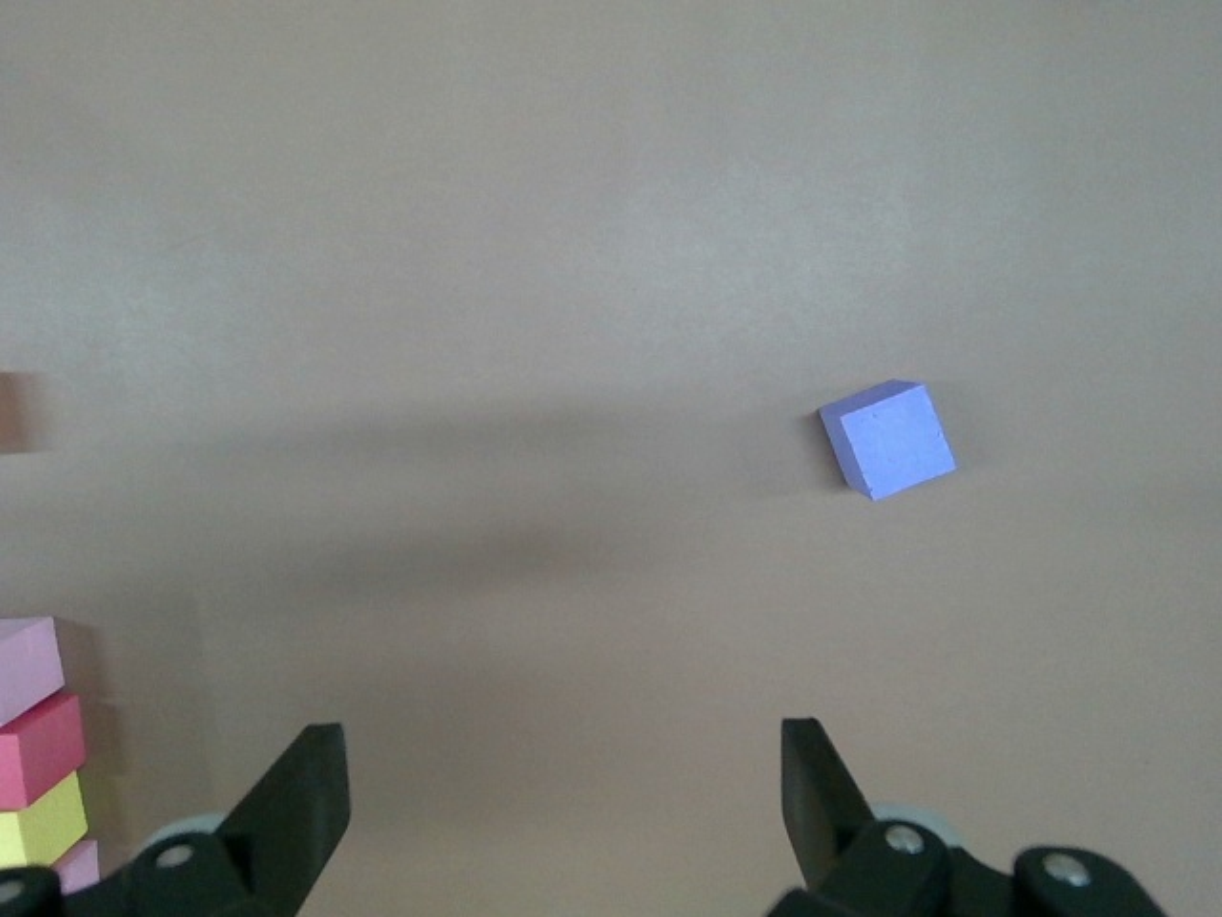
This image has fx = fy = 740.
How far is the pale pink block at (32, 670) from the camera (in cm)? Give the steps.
Real span ≈ 6.6 cm
Opposite edges: (32, 619), (32, 707)
Apparent span = 707 - 619 = 88 px
Distance from the camera = focal length · real span / apparent span = 740 · 6.6 / 88 = 55.5 cm
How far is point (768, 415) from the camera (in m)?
0.539
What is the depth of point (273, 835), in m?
0.116
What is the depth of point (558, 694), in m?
0.581
